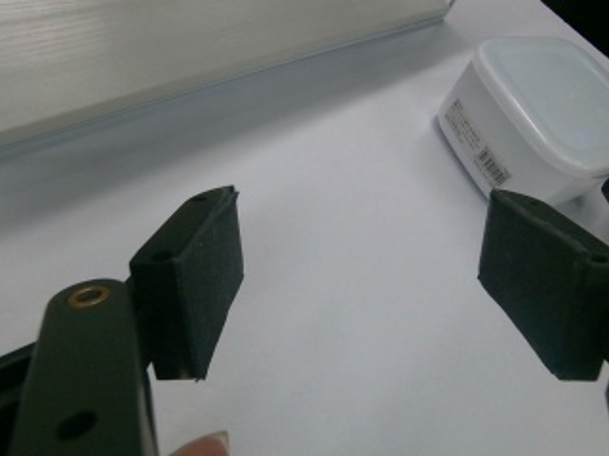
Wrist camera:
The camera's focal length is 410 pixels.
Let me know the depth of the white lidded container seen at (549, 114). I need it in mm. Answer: Close to 236 mm.
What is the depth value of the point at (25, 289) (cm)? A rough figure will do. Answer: The camera is 18 cm from the point at (25, 289).
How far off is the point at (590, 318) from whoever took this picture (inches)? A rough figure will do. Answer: Looks like 3 in.
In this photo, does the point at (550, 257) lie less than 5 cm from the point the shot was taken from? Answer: nope
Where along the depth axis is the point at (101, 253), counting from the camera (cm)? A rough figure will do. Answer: Roughly 19 cm.
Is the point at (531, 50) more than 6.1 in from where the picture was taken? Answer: yep
